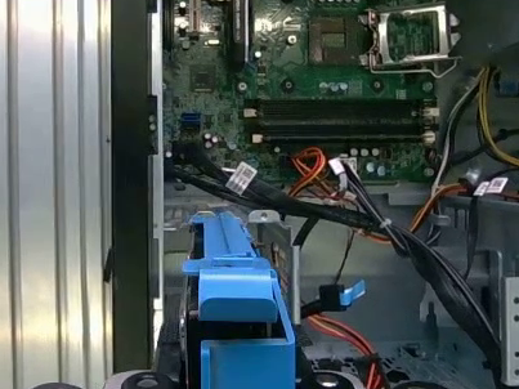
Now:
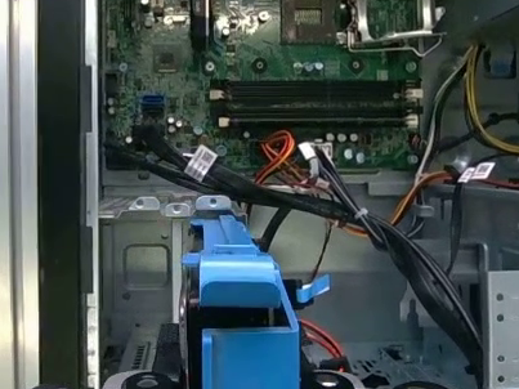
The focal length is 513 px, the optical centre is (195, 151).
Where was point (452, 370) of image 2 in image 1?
[468, 366]
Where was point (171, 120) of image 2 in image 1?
[208, 136]
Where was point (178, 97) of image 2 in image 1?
[213, 114]
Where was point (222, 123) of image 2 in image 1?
[255, 139]
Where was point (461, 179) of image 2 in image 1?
[477, 192]
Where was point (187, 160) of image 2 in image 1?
[228, 175]
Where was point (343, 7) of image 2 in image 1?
[365, 31]
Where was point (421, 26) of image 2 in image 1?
[437, 50]
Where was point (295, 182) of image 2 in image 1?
[325, 194]
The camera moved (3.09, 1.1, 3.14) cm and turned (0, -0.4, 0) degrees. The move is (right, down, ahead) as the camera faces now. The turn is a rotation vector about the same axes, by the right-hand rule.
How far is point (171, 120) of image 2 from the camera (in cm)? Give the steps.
Match in image 1: (208, 136)
Lens distortion: small
Without the rotation = (208, 136) rotated by (0, 0.4, 0) degrees = (212, 136)
Shift in x = 212 − 171 = 41 px
Pixels from centre = 212 − 195 = 17 px
Depth = (focal length × move right − pixels from centre × move ahead) / shift = (513 × 3.09 − 17 × 3.14) / 41 = (1585.17 − 53.38) / 41 = 1531.79 / 41 = 37.4 cm
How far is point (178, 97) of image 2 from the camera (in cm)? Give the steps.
Match in image 1: (213, 114)
Lens distortion: small
Without the rotation = (213, 114) rotated by (0, 0.4, 0) degrees = (217, 114)
Shift in x = 217 − 178 = 39 px
Pixels from centre = 217 − 195 = 22 px
Depth = (focal length × move right − pixels from centre × move ahead) / shift = (513 × 3.09 − 22 × 3.14) / 39 = (1585.17 − 69.08) / 39 = 1516.09 / 39 = 38.9 cm
